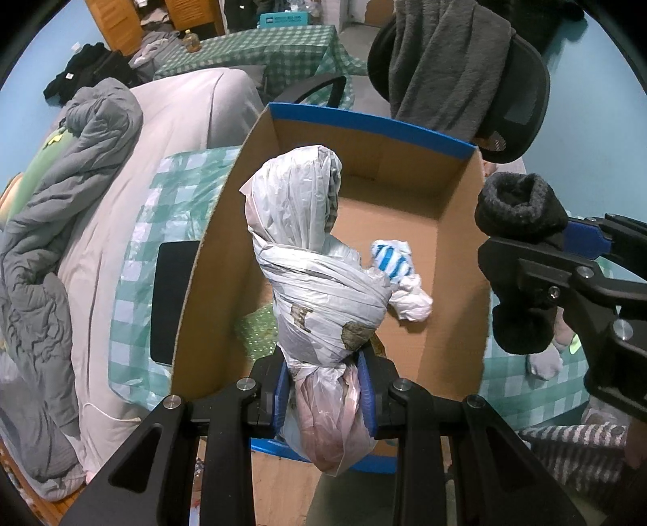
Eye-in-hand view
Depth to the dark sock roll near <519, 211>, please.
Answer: 68 mm
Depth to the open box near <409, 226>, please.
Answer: 288 mm
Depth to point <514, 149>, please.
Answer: 393 mm
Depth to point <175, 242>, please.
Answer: 282 mm
